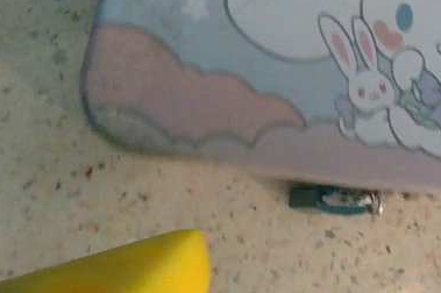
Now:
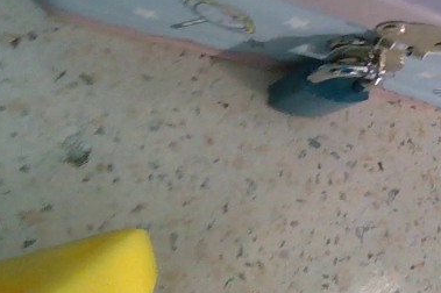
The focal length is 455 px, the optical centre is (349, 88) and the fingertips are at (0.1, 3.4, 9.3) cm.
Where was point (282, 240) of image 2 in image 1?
out of view
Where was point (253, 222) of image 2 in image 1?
out of view
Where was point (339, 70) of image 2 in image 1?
[348, 202]
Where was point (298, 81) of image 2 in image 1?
[315, 199]
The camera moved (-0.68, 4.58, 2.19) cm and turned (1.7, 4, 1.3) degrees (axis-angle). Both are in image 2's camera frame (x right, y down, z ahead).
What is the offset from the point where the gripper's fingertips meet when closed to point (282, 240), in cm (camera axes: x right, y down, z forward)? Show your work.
Match in image 1: out of view, so can't triangulate
Depth by eye ~ 14.7 cm
Right of the camera = (x - centre x) * depth / focal length = (282 - 349) * 14.7 / 455 = -2.2 cm
Down from the camera = (y - centre y) * depth / focal length = (240 - 88) * 14.7 / 455 = 4.9 cm
From the fingertips = (right, down, depth) - fingertips = (-2.2, 4.9, 14.7) - (0.1, 3.4, 9.3) = (-2.3, 1.5, 5.4) cm
Is that point where the fingertips would close? no
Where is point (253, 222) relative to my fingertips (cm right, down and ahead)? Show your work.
Match in image 1: out of view, so can't triangulate
Depth by eye ~ 14.3 cm
Right of the camera = (x - centre x) * depth / focal length = (253 - 349) * 14.3 / 455 = -3.0 cm
Down from the camera = (y - centre y) * depth / focal length = (222 - 88) * 14.3 / 455 = 4.2 cm
From the fingertips = (right, down, depth) - fingertips = (-3.0, 4.2, 14.3) - (0.1, 3.4, 9.3) = (-3.1, 0.8, 5.0) cm
Is that point where the fingertips would close? no
